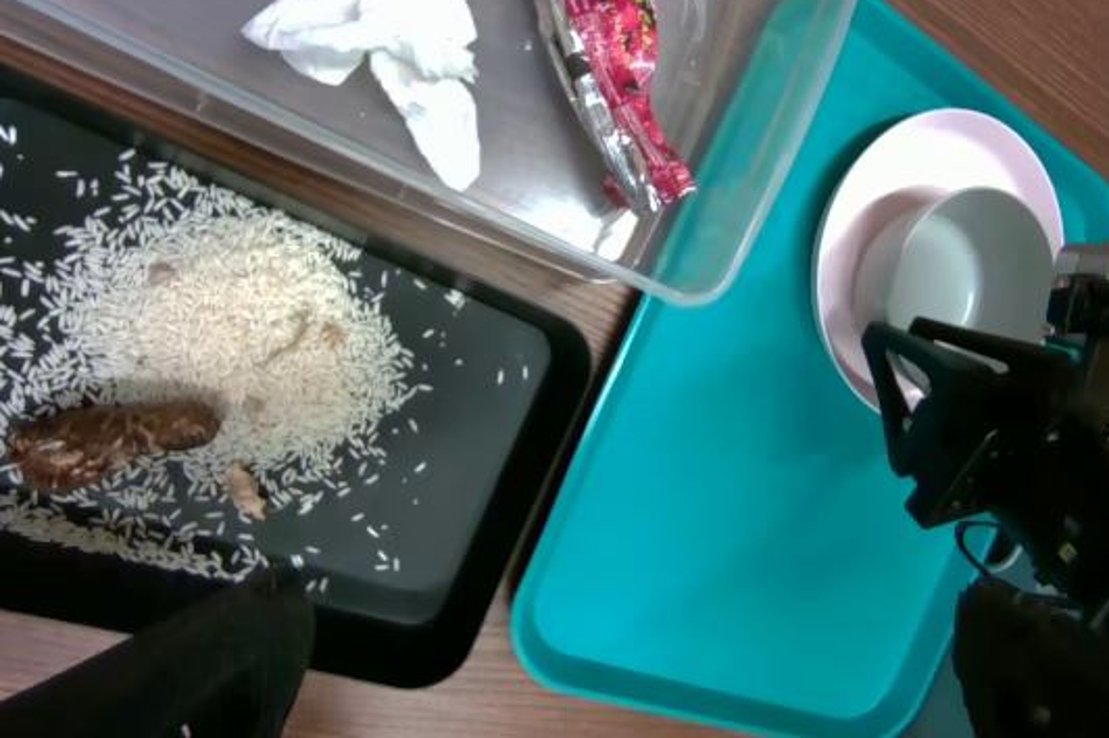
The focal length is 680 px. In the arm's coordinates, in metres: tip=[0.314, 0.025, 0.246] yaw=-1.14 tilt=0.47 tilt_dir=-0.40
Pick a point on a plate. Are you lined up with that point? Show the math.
Plate: pixel (951, 151)
Going straight down, the gripper lands at: (452, 362)
Error right in the image ~ 0.288 m
Error up in the image ~ 0.116 m
Image right, in the arm's axes = (cos(yaw), sin(yaw)) = (cos(-1.14), sin(-1.14)) = (0.418, -0.909)
Image up, in the arm's axes = (-sin(yaw), cos(yaw)) = (0.909, 0.418)
Move = error right * image right + error up * image up = 0.288 * (0.418, -0.909) + 0.116 * (0.909, 0.418) = (0.226, -0.213) m
Goal = tip + move = (0.314, 0.025) + (0.226, -0.213) = (0.540, -0.188) m
Length of the move = sqrt(0.226**2 + (-0.213)**2) = 0.311 m
Lined up (within 0.02 m)? 0.311 >= 0.02, so no
